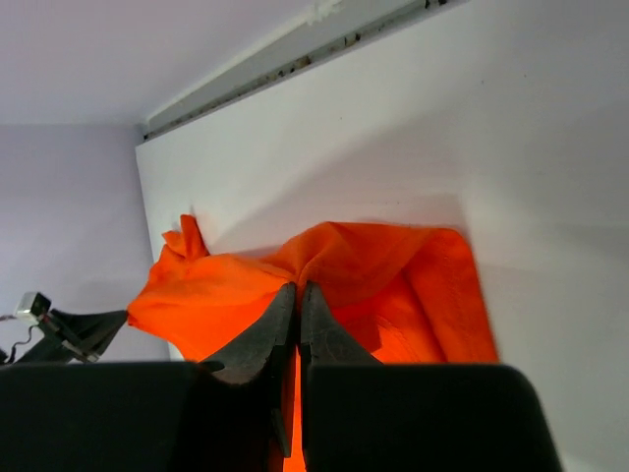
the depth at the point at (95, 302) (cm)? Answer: It's 77.3cm away.
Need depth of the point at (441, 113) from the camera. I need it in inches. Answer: 7.4in or so.
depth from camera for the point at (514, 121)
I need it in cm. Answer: Approximately 16.1cm.
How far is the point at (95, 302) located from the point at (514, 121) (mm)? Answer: roughly 825mm
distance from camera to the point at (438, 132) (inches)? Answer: The depth is 7.6in.
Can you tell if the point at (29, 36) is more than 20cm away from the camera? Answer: yes
